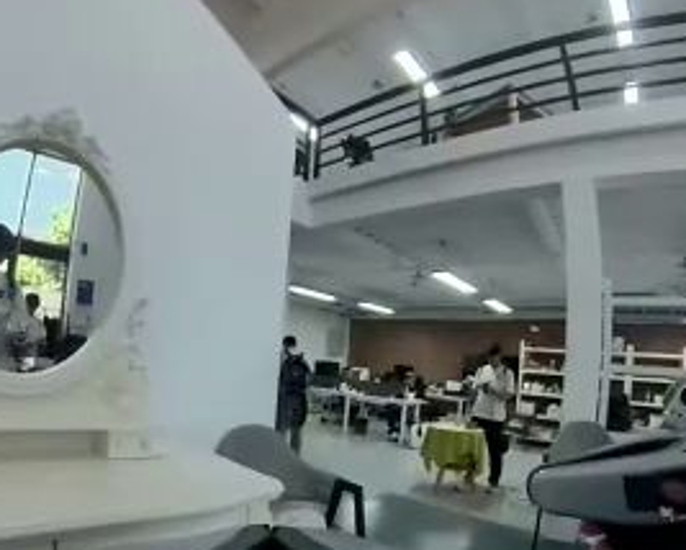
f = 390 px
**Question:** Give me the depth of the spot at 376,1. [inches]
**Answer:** 157.5 in from the camera.

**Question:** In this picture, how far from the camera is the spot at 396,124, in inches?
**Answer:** Estimated at 146.2 in.

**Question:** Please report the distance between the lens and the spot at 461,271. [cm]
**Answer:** Around 529.3 cm.

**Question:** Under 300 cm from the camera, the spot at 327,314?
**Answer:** No

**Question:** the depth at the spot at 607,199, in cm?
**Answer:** Somewhere near 293.2 cm.

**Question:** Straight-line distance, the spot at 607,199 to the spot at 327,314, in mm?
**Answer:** About 3883 mm apart.

